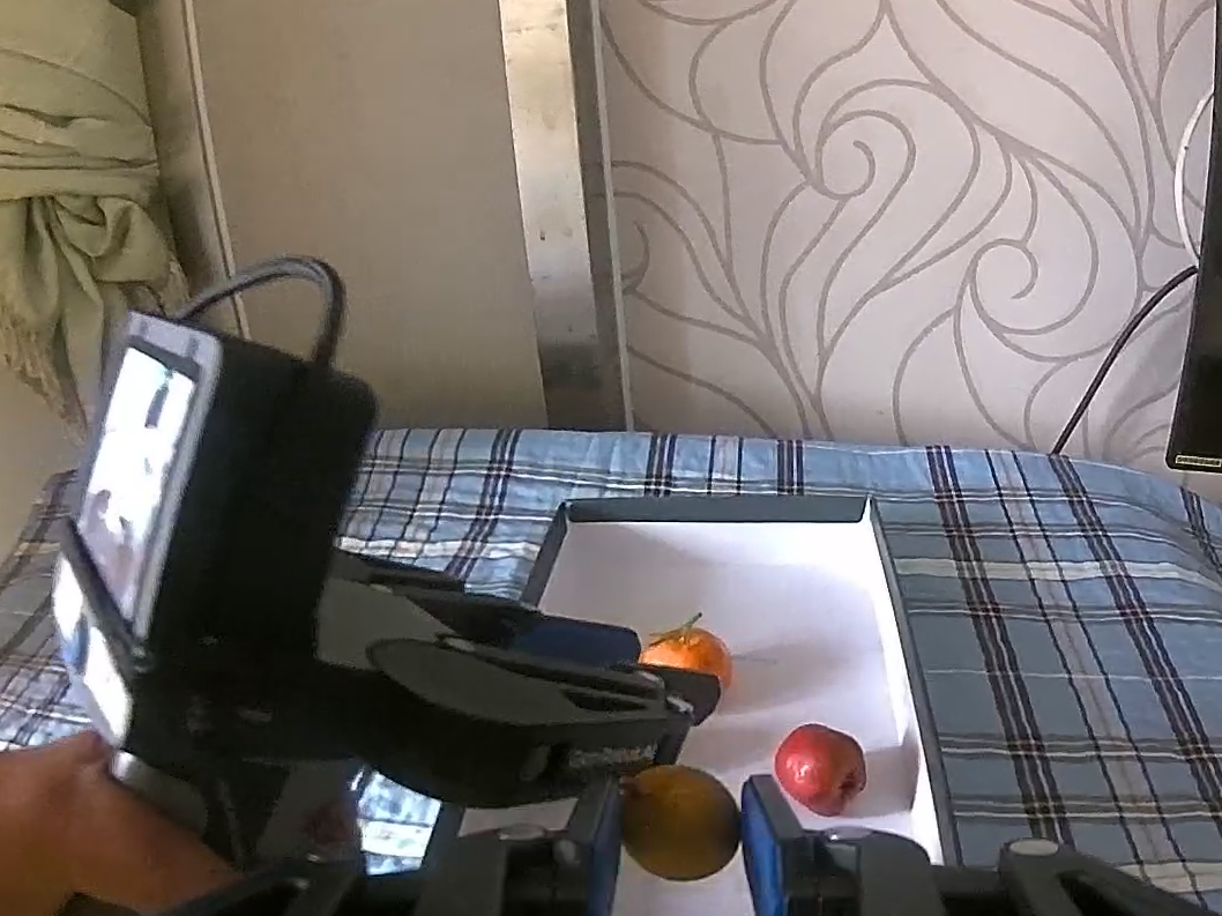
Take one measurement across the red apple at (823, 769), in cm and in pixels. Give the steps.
Physical span ≈ 3.6 cm
Endpoints: (785, 736), (855, 798)
Apparent span = √((855 - 785)² + (798 - 736)²) = 94 px
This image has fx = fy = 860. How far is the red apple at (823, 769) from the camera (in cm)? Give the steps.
Depth = focal length · physical span / apparent span = 860 · 3.6 / 94 = 32.9 cm
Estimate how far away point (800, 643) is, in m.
0.412
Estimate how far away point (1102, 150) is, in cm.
53.9
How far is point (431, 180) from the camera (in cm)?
59.2
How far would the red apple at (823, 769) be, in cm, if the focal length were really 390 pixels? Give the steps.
Depth = focal length · physical span / apparent span = 390 · 3.6 / 94 = 14.9 cm
